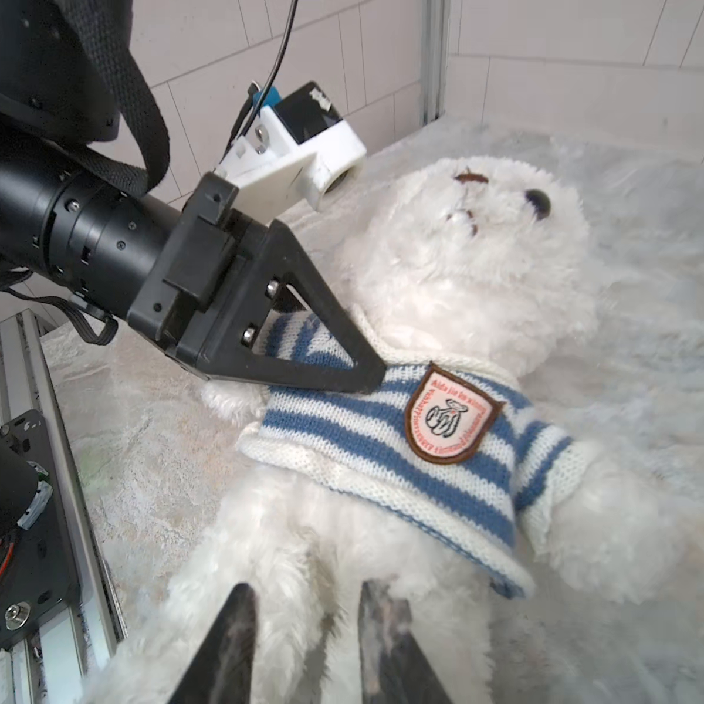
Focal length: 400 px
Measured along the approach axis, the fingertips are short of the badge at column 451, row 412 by 7.3 cm.
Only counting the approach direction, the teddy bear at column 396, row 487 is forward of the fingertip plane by 5.0 cm.
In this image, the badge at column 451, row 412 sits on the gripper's right.
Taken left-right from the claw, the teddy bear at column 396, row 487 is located 3.7 cm right.
